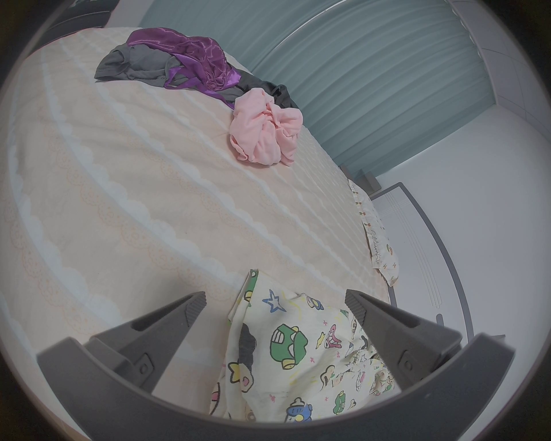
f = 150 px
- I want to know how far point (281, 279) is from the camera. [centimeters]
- It's 18.6cm away.
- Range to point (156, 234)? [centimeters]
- That's 10.6cm.
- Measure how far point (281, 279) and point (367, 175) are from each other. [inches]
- Somewhere around 68.2in.
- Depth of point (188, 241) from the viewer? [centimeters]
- About 12.5cm from the camera.
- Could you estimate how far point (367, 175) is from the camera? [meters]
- Point (367, 175) sits about 1.456m away.
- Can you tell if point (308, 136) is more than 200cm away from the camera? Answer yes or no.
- No
